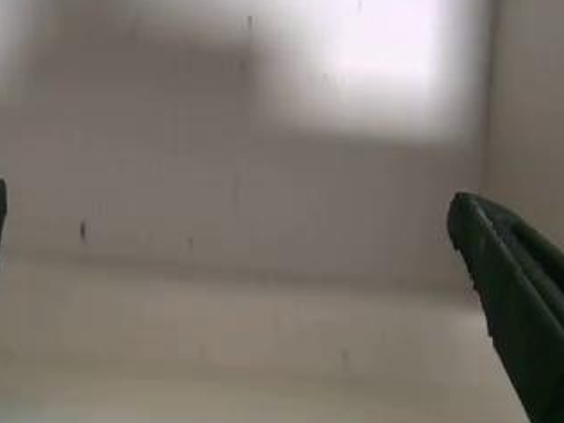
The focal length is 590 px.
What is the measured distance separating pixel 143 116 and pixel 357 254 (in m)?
0.122

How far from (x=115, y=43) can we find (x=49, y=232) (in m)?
0.094

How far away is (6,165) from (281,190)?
5.11 inches

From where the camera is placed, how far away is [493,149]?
28.6cm

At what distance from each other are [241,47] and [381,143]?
80 mm

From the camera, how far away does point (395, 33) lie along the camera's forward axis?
289mm

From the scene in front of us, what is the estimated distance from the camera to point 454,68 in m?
0.293

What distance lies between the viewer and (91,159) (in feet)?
0.869

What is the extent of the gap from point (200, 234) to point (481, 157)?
139 mm

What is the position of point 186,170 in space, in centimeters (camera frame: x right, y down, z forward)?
(-4.6, -2.0, 27.4)

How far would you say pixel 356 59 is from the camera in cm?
28.6

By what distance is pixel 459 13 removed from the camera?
29.2cm

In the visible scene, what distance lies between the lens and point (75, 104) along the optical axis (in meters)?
0.263

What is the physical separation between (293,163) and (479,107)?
9.2 cm

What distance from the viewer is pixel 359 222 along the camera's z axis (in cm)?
29.0

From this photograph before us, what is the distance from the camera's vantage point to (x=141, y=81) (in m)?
0.269

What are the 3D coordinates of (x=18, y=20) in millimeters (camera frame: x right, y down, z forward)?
(-122, -89, 257)

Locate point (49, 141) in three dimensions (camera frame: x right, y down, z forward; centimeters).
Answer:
(-10.9, -3.3, 26.1)
